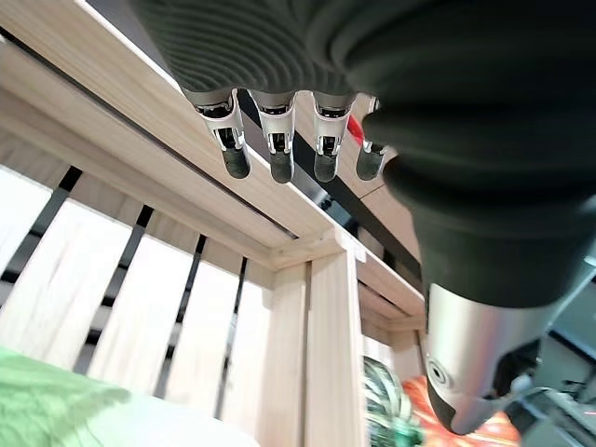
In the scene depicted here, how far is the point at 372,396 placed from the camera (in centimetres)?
40.9

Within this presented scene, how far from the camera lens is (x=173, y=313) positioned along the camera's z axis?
34.9 centimetres

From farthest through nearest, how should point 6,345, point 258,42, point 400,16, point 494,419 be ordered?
point 494,419, point 6,345, point 258,42, point 400,16

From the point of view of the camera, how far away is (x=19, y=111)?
27.4 cm

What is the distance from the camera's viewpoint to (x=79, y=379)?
257 millimetres

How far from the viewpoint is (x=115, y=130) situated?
303mm

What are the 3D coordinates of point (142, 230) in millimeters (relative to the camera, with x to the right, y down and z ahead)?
(-194, -12, 351)

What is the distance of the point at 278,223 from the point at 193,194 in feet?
0.397

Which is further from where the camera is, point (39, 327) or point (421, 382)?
point (421, 382)

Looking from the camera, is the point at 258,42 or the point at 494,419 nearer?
the point at 258,42

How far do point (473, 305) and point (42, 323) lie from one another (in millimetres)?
324

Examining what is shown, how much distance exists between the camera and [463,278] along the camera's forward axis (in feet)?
0.228

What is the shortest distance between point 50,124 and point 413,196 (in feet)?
1.228

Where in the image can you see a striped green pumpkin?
[384, 411]

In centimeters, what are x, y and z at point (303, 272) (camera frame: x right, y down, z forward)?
(-0.3, 5.2, 47.4)

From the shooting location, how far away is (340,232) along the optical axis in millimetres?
437

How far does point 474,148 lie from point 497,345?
0.054 meters

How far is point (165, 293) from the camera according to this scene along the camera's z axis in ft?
1.145
